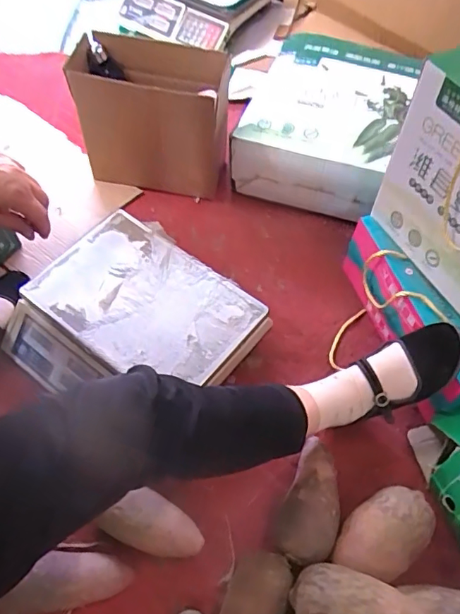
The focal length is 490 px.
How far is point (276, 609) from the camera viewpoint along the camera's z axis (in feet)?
1.910

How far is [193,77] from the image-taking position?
37.90 inches

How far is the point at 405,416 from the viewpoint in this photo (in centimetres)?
77.9

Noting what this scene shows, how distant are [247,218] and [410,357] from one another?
0.480m

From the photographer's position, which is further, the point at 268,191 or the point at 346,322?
the point at 268,191

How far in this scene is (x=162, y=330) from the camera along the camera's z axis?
76.0 cm

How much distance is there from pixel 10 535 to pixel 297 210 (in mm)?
817

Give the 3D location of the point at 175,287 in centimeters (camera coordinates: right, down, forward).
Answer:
(-9.0, -3.1, 81.1)

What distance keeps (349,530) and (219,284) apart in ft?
1.372

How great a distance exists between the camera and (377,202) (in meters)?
0.827

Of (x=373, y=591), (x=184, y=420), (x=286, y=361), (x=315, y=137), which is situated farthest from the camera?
(x=315, y=137)

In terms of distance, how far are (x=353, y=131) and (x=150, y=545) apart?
2.601ft

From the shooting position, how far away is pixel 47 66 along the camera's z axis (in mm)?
1323

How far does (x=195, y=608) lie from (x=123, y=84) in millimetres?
839

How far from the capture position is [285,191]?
1029 millimetres

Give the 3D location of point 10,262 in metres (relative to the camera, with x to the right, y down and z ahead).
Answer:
(-0.429, -0.085, 0.972)

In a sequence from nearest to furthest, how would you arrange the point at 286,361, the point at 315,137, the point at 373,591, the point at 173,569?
the point at 373,591 → the point at 173,569 → the point at 286,361 → the point at 315,137

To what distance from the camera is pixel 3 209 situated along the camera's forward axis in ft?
1.670

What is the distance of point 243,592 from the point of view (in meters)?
0.597

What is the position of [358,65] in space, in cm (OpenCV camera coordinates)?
(26.9, -50.2, 105.7)

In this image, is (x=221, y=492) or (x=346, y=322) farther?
(x=346, y=322)

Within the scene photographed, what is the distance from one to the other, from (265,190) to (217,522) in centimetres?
66.3

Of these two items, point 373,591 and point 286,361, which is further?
point 286,361
